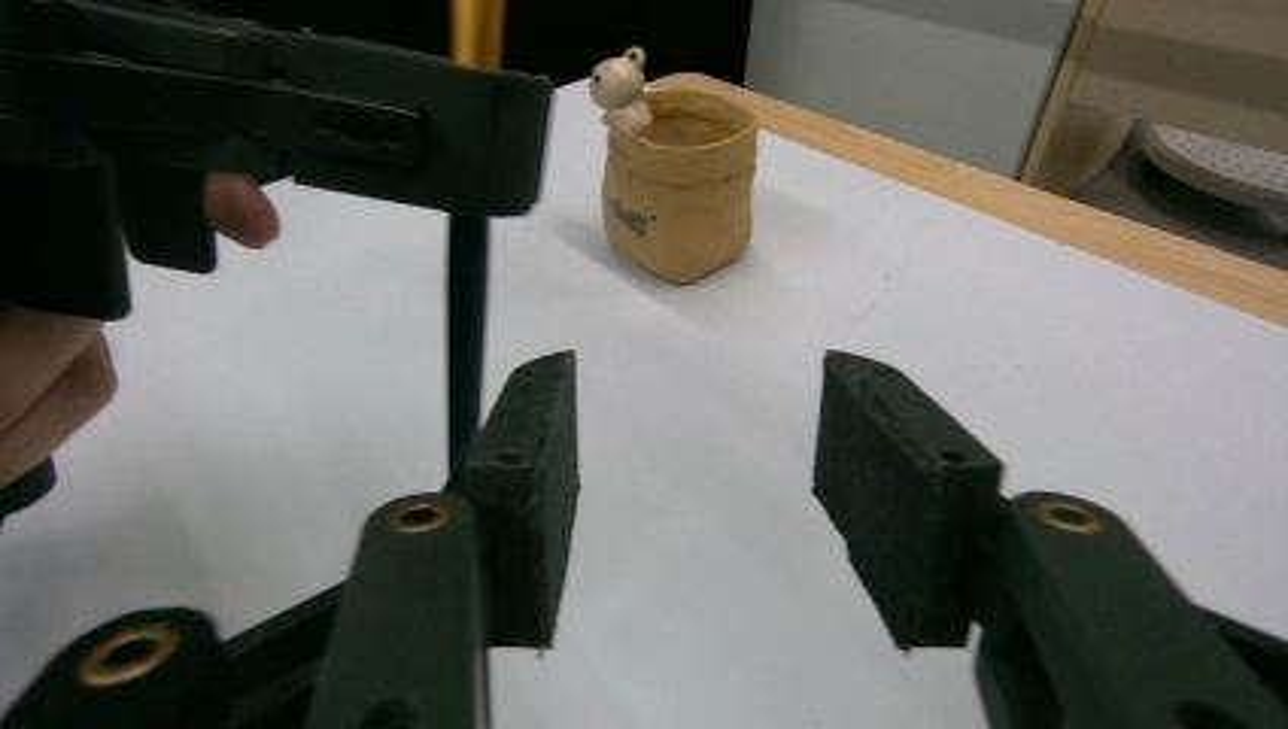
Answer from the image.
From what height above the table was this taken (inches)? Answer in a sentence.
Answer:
The camera is at 8.1 inches.
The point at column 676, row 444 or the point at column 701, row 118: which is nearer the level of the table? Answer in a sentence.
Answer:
It's the point at column 676, row 444.
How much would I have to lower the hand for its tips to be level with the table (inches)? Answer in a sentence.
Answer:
The drop is 4.9 inches.
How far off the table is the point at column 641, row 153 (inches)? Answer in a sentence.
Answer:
Its height is 2.8 inches.
